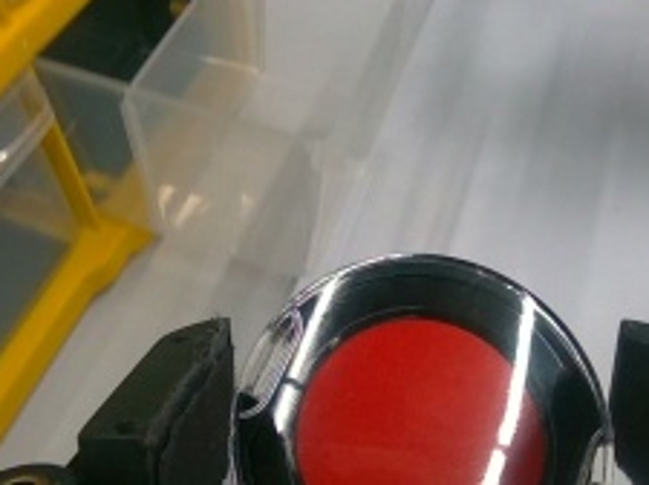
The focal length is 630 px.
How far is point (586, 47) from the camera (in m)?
0.399
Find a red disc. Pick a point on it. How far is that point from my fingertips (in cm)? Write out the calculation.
Where the fingertips would meet: at (422, 365), depth ≈ 11.4 cm
Red disc: at (422, 446), depth ≈ 8.4 cm
Ahead = object depth - fingertip depth = 8.4 - 11.4 = -3.0 cm
Right of the fingertips ≈ -0.2 cm
Down from the fingertips ≈ 0.9 cm
Total distance = √(ahead² + right² + down²) = √((-3.0)² + (-0.2)² + 0.9²) = 3.1 cm
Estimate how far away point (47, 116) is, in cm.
20.2
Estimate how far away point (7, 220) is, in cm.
21.9
